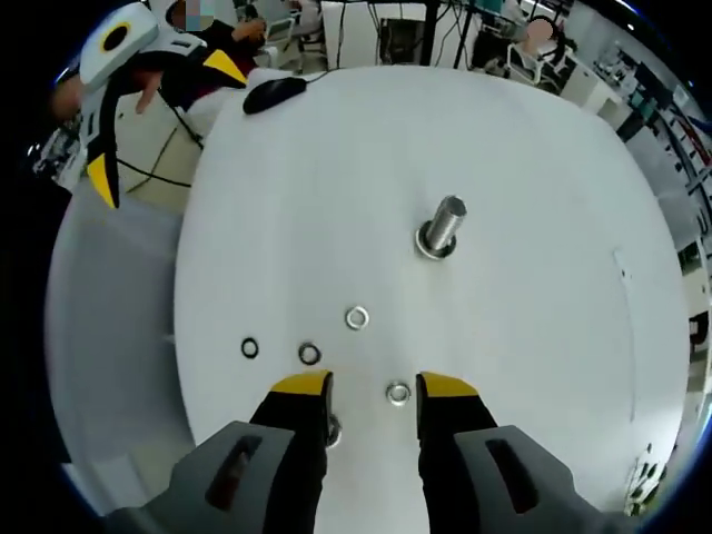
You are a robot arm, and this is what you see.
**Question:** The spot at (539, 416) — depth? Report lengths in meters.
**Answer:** Somewhere near 0.15m.

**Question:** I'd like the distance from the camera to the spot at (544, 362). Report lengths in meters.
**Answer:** Somewhere near 0.17m.

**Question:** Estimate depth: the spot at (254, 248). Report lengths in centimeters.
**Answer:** The depth is 21cm.

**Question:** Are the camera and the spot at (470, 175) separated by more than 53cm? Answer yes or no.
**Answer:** no

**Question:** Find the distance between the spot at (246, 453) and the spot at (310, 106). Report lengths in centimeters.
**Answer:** About 38cm apart.

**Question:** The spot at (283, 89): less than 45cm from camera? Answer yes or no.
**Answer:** yes

